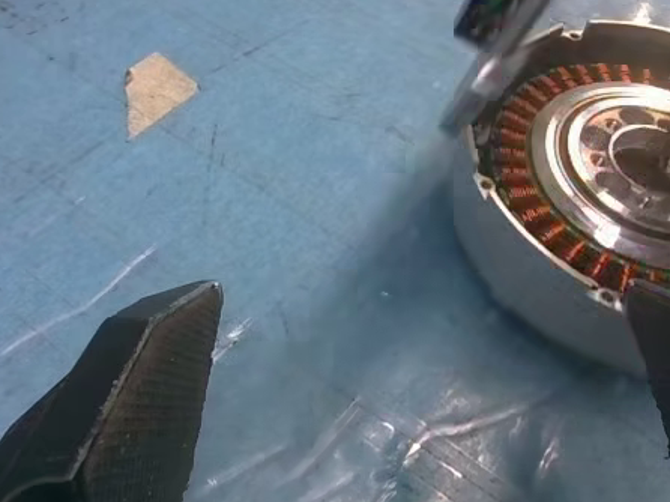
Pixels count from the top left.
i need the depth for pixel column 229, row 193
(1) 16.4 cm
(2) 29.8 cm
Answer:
(1) 16.4 cm
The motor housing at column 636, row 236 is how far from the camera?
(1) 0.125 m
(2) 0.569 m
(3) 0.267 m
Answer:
(1) 0.125 m
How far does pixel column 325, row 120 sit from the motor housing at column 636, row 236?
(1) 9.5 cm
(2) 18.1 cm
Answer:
(1) 9.5 cm
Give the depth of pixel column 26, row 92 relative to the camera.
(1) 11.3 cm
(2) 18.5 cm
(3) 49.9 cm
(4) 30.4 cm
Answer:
(2) 18.5 cm
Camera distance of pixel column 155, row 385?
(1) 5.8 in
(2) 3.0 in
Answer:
(2) 3.0 in
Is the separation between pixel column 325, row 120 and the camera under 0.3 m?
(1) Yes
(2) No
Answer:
(1) Yes
